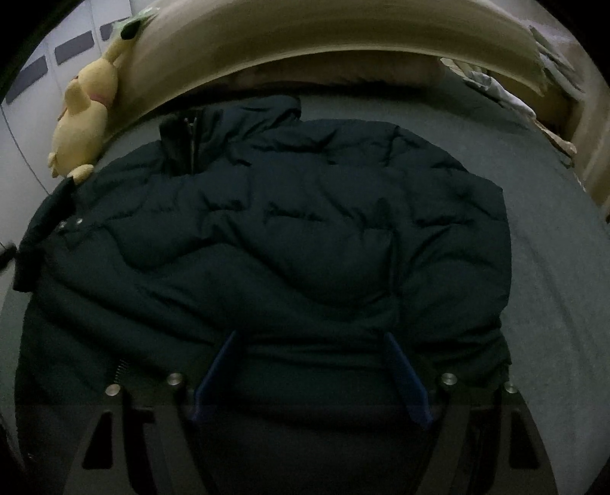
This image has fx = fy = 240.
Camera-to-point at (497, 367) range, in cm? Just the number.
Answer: 8.7
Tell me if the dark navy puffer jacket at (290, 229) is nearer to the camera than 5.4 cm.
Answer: no
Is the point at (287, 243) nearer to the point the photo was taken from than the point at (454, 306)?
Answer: no
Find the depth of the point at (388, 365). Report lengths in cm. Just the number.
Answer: 10.1
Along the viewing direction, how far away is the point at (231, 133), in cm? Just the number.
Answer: 18.9
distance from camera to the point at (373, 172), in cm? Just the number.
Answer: 14.9
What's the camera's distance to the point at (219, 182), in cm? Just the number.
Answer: 14.8
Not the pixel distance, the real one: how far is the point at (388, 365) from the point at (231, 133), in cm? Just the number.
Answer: 22.6
